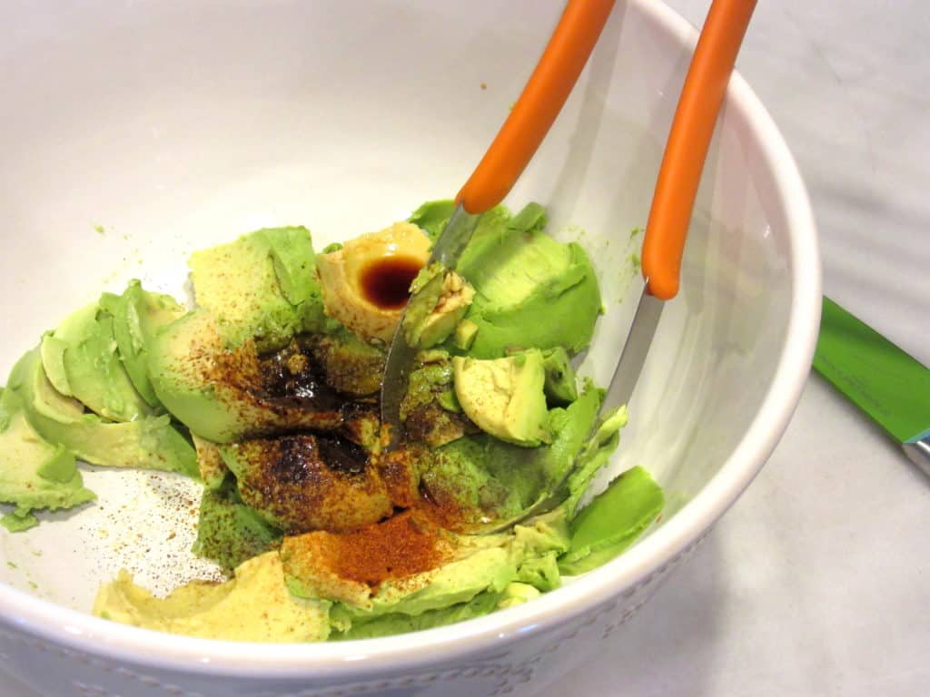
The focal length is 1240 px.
the avocado chunk at (415, 572) camera distance:
13.0 inches
object length the avocado chunk at (415, 572):
2.9 inches
the avocado slice at (234, 384) width across:
1.3 inches
